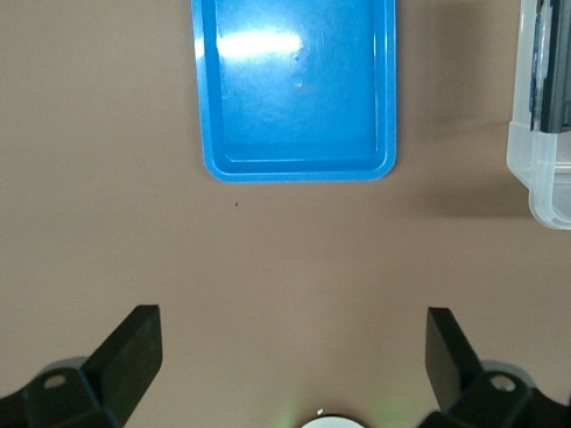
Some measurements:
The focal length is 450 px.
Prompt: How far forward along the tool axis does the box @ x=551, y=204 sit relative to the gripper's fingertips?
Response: 30.4 centimeters

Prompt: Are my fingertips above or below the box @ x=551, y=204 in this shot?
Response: Below

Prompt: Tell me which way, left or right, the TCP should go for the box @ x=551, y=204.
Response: Right

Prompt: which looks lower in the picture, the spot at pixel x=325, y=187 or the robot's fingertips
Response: The robot's fingertips

